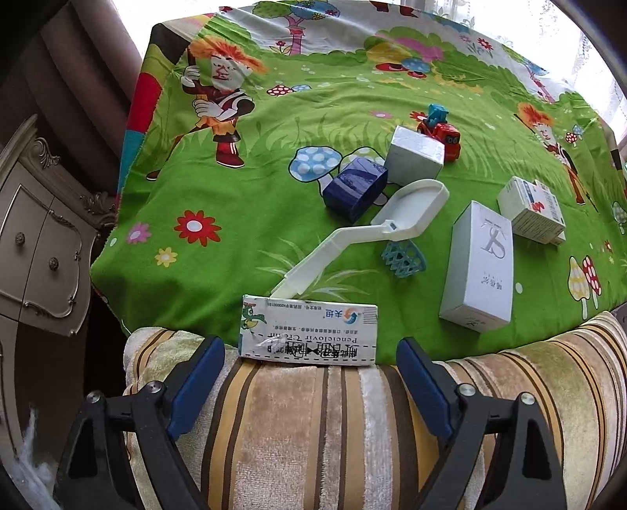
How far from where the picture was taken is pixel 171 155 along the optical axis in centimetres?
18.6

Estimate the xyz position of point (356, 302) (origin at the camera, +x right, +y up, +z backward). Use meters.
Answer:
(0.030, -0.020, -0.155)

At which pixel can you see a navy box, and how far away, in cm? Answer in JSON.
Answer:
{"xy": [354, 188], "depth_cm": 16.4}

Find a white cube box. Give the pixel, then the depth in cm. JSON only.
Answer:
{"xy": [415, 161], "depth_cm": 16.0}

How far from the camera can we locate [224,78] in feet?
0.738

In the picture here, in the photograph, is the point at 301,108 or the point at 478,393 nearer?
the point at 478,393

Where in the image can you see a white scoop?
(392, 219)

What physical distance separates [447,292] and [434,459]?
11.2 cm

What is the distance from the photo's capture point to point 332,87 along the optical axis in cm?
26.4

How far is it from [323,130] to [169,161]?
0.157m

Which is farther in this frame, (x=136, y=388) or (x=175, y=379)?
(x=136, y=388)

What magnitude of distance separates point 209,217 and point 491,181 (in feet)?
0.913

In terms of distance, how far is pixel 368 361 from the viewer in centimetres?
11.9

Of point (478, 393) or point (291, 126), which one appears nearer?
point (478, 393)

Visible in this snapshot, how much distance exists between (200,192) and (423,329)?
0.194m

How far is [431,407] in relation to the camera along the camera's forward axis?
0.070m

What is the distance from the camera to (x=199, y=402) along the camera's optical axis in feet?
0.255

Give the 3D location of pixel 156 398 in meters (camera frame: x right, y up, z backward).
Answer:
(-0.051, -0.043, -0.061)

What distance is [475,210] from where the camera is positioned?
0.139m

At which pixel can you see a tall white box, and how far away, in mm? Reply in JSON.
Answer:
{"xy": [480, 267], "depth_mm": 125}

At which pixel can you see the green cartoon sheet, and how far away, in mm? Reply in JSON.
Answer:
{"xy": [234, 219], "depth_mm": 172}

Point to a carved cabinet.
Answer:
(39,243)

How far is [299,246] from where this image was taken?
0.553 feet
